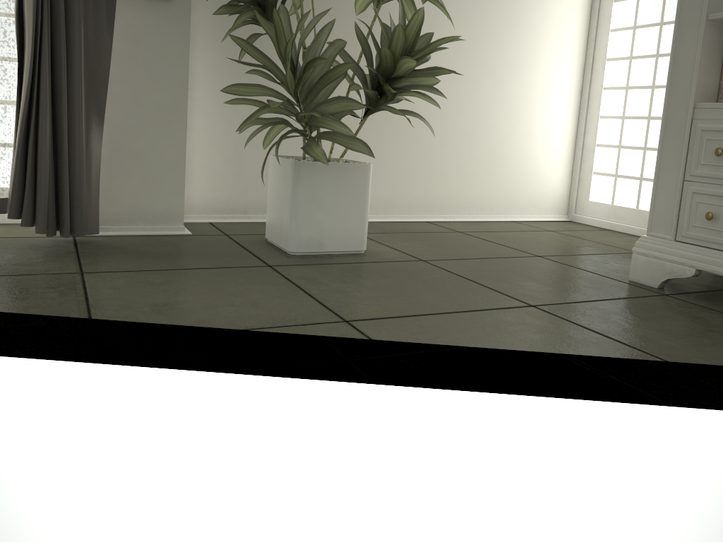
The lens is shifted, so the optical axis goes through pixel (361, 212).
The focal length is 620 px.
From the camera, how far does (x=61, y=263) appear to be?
196 centimetres

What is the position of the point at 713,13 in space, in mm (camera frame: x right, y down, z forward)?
(1185, -671, 2099)

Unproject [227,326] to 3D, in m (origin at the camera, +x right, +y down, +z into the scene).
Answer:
(-0.32, 0.27, 1.48)

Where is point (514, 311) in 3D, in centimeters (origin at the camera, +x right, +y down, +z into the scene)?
(44, 28, 178)

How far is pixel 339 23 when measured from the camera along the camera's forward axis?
3.09 m

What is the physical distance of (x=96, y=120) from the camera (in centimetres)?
224

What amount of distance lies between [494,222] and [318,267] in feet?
5.74

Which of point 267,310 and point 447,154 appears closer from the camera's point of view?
point 267,310

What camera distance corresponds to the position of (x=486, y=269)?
231 cm

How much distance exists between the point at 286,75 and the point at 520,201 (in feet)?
6.99

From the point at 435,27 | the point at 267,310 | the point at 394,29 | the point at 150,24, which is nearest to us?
the point at 267,310

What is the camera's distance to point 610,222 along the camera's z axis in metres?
3.66

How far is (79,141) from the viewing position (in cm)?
217

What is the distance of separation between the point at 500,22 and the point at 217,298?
2.53 meters

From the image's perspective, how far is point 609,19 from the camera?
369 centimetres

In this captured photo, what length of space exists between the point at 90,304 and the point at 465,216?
242 centimetres

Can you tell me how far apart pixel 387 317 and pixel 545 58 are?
259cm

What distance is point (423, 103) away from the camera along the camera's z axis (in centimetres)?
338

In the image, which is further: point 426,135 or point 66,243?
point 426,135

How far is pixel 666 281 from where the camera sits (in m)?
2.20

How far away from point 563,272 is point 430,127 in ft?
2.49

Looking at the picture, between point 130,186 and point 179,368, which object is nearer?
point 179,368

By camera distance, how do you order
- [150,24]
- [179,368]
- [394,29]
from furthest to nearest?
[150,24], [394,29], [179,368]
